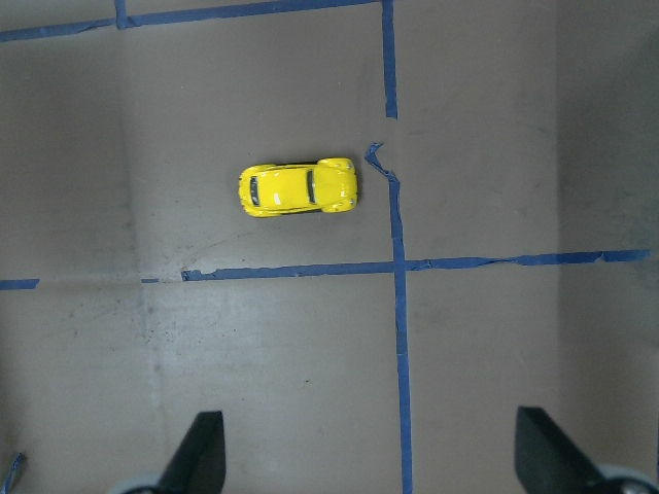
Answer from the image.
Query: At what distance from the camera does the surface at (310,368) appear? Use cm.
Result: 46.4 centimeters
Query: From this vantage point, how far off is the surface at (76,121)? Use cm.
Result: 45.4 centimeters
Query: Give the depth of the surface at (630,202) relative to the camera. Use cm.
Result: 41.6 centimeters
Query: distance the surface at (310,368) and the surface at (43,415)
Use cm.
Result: 29.1 centimeters
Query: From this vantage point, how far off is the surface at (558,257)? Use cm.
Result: 42.8 centimeters
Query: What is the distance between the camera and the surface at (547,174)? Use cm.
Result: 42.0 centimeters
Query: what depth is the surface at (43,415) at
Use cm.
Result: 49.9 centimeters
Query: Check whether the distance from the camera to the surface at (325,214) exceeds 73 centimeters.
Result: no
